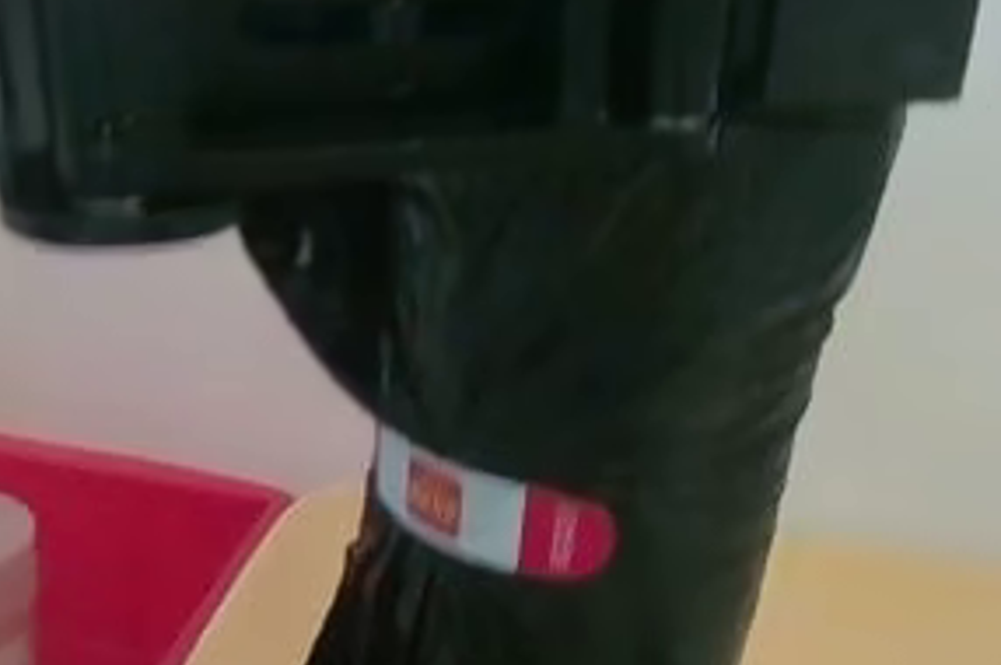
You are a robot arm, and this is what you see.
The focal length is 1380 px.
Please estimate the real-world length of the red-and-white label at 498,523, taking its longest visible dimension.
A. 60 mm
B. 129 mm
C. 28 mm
C.

